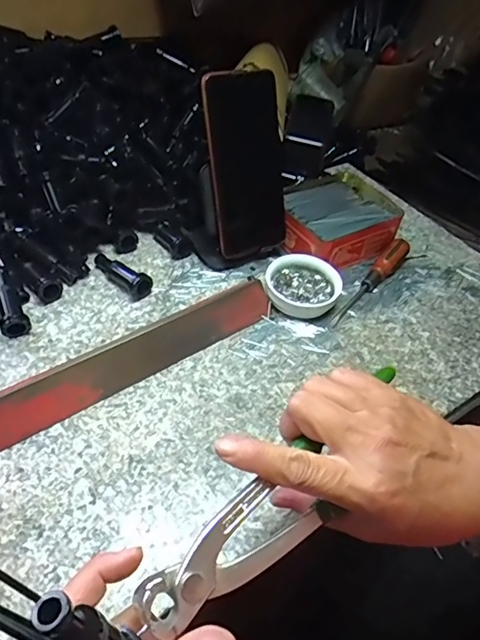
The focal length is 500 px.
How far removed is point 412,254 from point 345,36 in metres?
0.390

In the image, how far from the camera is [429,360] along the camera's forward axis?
0.470 metres

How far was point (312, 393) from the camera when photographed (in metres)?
0.282

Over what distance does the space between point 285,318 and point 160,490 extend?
0.670 feet

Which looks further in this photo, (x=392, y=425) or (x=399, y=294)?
(x=399, y=294)

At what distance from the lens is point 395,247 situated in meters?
0.552

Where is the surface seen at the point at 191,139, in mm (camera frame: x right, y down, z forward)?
(-55, -206, 576)

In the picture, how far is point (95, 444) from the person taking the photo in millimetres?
373

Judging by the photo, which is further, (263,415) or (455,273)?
(455,273)

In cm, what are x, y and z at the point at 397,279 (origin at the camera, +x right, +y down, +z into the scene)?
(17.0, -4.4, 54.7)

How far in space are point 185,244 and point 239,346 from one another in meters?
0.141

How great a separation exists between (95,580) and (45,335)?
0.254m

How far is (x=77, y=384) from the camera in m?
0.394

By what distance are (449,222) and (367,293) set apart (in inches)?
10.14

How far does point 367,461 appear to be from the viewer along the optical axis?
0.258m

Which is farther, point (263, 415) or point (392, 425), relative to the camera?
point (263, 415)

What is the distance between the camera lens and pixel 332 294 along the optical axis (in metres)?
0.490

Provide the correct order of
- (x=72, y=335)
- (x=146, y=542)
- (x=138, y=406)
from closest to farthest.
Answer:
(x=146, y=542), (x=138, y=406), (x=72, y=335)

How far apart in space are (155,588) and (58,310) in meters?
0.301

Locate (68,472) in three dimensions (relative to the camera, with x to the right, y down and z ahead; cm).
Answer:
(-12.1, 10.8, 35.6)

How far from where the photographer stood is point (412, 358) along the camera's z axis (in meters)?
0.469

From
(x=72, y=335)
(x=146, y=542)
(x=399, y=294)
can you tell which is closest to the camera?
(x=146, y=542)

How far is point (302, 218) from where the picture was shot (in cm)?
54.5
